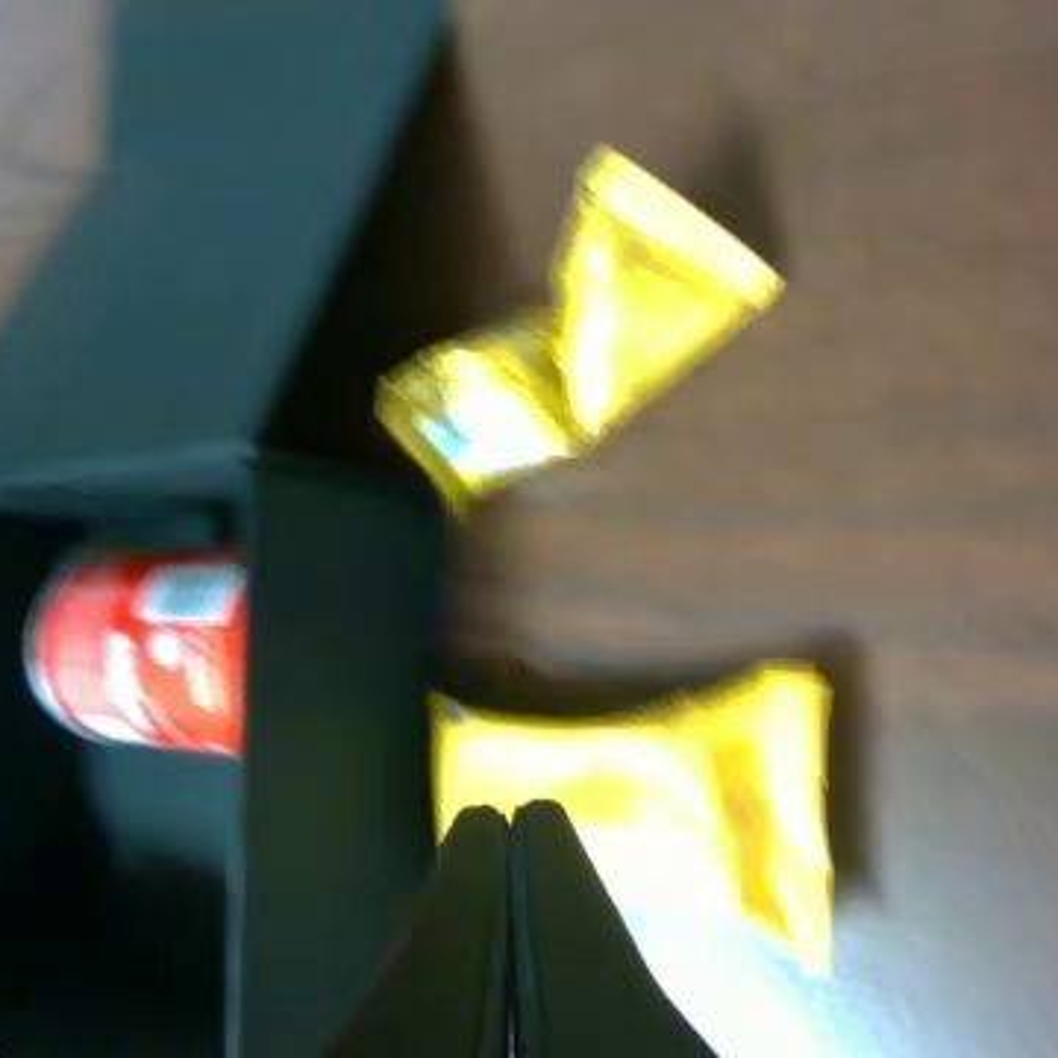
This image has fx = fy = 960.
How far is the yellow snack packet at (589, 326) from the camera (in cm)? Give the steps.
Real span ≈ 10.2 cm
Opposite edges: (441, 486), (696, 213)
Span in the image = √((696 − 441)² + (486 − 213)²) = 374 px
Distance from the camera = focal length × real span ÷ span in the image = 960 × 10.2 ÷ 374 = 26.2 cm
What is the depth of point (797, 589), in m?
0.241
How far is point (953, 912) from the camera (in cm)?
21.6
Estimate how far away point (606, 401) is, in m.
0.251
